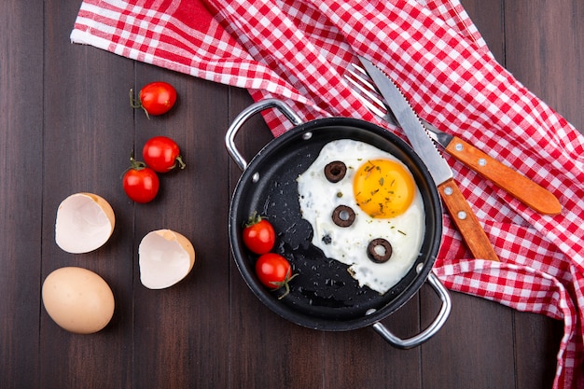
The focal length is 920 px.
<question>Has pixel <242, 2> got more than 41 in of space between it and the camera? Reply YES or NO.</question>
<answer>NO</answer>
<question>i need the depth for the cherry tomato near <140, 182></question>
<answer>27.5 in</answer>
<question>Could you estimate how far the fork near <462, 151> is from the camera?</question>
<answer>27.7 in</answer>
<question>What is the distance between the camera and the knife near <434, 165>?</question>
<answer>27.4 in</answer>
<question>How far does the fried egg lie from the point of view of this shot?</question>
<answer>26.8 in</answer>
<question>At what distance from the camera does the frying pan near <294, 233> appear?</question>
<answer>27.6 in</answer>
